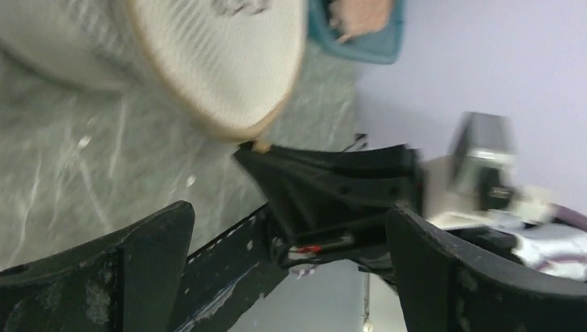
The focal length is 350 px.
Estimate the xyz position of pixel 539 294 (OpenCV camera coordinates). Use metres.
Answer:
(0.038, 0.020, 0.052)

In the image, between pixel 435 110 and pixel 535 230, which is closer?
pixel 535 230

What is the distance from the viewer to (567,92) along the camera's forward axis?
0.54 m

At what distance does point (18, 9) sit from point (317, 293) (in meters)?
0.57

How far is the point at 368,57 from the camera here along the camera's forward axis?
0.47m

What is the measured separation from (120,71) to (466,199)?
0.21m

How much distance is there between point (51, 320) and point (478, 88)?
26.41 inches

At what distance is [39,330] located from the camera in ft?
0.21

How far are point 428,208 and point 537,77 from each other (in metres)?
0.48

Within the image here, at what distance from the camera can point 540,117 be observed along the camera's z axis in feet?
1.85

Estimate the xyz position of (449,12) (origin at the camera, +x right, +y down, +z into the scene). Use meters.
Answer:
(0.269, -0.264, 0.587)

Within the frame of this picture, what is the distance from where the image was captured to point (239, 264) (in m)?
0.41

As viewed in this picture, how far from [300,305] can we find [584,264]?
1.284 ft

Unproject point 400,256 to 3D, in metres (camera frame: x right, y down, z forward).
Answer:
(0.038, 0.032, 0.121)

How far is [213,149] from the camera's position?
357mm

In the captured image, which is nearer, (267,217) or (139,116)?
(139,116)

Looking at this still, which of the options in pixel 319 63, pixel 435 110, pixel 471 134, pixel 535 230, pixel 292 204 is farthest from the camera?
pixel 435 110

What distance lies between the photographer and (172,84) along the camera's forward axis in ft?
0.54

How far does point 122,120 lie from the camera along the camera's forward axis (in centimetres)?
26.9

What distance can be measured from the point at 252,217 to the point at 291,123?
14.2 centimetres

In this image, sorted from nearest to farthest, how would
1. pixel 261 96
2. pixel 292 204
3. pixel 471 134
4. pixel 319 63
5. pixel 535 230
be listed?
pixel 471 134, pixel 261 96, pixel 292 204, pixel 535 230, pixel 319 63

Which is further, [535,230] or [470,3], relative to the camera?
[470,3]

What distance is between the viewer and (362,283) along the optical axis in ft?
2.79
